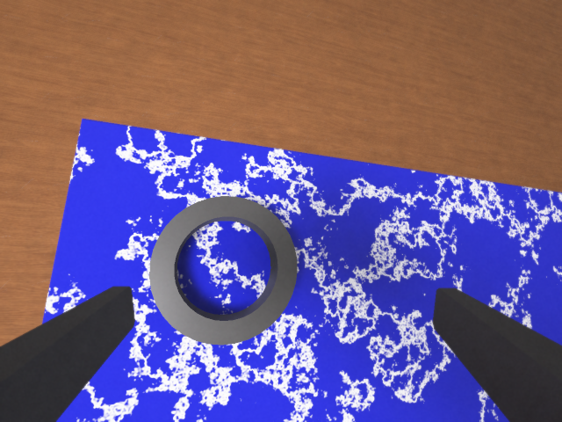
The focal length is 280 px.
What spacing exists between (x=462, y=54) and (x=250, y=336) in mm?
1829

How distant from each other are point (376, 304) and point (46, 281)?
95.7 centimetres

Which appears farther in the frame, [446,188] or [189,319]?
[446,188]

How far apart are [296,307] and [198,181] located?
136 millimetres

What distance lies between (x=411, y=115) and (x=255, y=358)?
135.7 centimetres

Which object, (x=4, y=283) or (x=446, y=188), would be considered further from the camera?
(x=4, y=283)

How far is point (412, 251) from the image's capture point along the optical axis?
27.9cm

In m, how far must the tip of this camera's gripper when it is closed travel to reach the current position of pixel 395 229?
0.215

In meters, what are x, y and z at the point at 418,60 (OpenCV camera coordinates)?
(0.675, -0.740, 1.359)

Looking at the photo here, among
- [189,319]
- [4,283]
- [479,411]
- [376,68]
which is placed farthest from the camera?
[376,68]

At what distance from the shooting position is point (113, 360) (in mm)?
197

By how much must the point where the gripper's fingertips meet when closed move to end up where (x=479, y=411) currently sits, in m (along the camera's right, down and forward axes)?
(0.192, 0.161, 0.172)

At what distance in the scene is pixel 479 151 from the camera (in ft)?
4.475

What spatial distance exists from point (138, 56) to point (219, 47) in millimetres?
297

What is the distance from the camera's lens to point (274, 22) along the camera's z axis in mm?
1172

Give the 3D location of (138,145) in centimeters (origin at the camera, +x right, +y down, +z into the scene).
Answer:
(-11.7, -5.4, 22.6)

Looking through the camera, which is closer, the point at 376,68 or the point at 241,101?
the point at 241,101

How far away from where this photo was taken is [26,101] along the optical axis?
87.3cm

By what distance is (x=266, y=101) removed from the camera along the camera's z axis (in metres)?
1.099

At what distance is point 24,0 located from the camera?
922mm

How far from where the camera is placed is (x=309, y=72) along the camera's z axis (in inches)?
46.32

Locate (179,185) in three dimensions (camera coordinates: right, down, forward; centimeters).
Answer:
(-8.4, -2.2, 23.0)

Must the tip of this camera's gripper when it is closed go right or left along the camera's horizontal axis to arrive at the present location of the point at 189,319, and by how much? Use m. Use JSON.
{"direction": "left", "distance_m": 0.065}

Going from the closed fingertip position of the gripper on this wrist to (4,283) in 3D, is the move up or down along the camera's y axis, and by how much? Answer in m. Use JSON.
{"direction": "down", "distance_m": 0.172}

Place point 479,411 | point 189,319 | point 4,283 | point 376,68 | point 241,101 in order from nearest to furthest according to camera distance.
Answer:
point 189,319 → point 479,411 → point 4,283 → point 241,101 → point 376,68

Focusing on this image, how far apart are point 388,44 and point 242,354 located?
1532mm

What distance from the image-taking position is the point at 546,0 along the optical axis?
1.746 m
